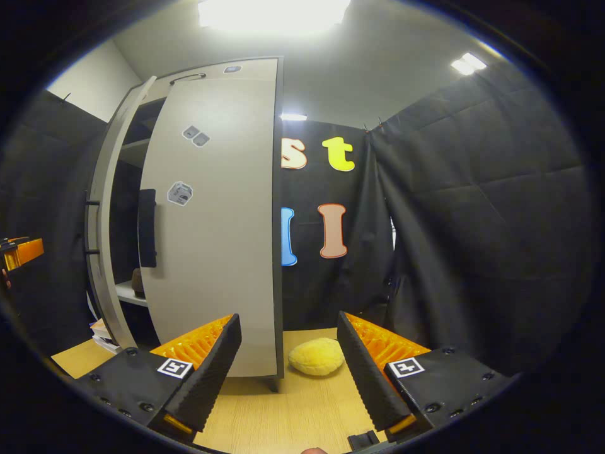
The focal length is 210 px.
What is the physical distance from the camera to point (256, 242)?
0.325 meters

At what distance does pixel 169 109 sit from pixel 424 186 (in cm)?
106.2

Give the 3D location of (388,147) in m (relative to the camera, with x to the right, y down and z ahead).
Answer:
(0.546, -0.561, 1.097)

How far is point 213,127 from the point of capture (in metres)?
0.301

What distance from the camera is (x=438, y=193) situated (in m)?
0.785

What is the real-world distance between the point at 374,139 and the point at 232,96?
116.2 centimetres

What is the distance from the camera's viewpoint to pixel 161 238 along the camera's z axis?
0.263m

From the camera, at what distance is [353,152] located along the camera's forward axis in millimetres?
1183

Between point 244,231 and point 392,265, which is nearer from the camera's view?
point 244,231

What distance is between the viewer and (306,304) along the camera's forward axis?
100.5 centimetres

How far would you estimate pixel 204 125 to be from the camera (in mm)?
294

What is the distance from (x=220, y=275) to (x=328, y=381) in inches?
18.56

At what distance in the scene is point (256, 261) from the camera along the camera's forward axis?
1.065 feet

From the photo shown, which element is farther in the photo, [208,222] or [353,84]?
[353,84]

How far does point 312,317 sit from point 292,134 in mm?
1204

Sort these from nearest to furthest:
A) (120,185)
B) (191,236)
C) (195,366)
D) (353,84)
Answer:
(195,366) → (191,236) → (120,185) → (353,84)

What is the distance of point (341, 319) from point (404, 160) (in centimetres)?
113.3

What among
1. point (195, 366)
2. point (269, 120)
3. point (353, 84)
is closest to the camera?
point (195, 366)

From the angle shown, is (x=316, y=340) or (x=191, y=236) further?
(x=316, y=340)

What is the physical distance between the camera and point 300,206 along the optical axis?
3.347 ft

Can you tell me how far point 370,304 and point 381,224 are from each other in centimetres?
51.3

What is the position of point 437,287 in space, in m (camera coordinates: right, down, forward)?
(0.625, 0.303, 0.734)

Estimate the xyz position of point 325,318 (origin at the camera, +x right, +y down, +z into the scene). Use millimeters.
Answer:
(137, 576, 1023)
